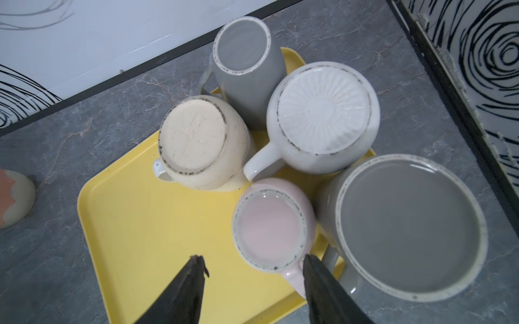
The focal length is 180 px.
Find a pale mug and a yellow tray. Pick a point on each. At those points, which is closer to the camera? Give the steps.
Pale mug: at (206, 143), depth ≈ 15.5 cm
Yellow tray: at (148, 224), depth ≈ 25.4 cm
Depths: 15.5 < 25.4
Closer: pale mug
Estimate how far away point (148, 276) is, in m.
0.242
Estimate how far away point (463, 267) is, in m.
0.093
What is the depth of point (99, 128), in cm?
30.5
